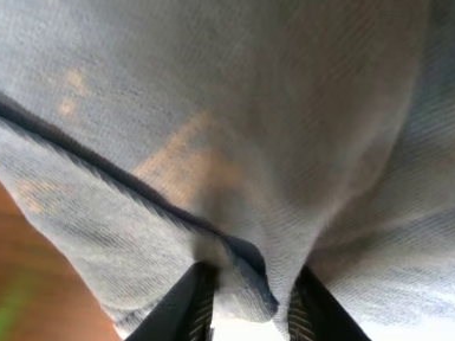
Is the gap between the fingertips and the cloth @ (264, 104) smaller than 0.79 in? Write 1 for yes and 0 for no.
0

